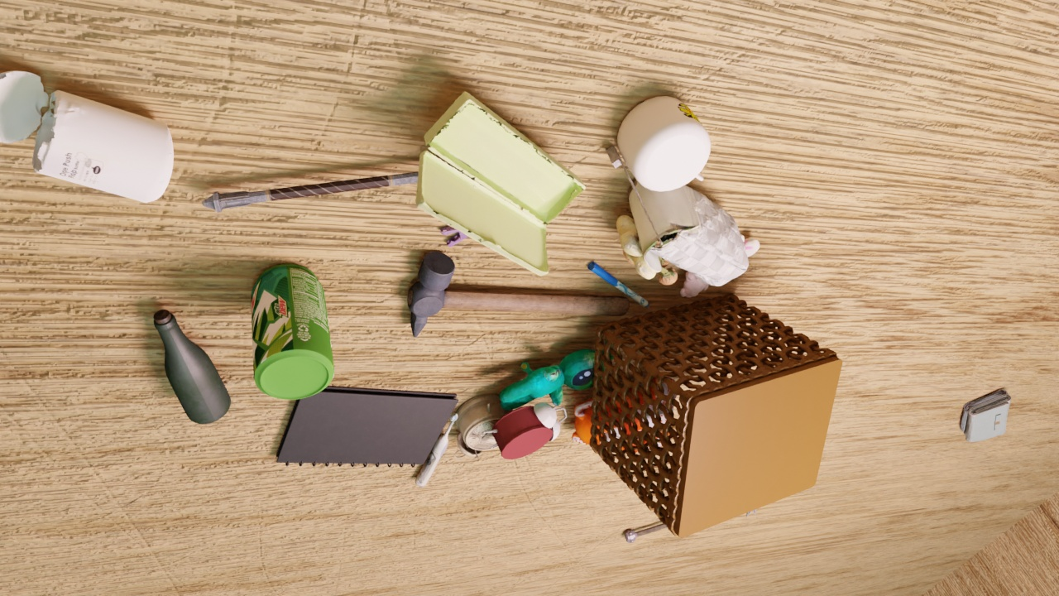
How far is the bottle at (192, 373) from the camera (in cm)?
91.0
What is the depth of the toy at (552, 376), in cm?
112.6
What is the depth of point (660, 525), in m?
1.65
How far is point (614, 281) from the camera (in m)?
1.06
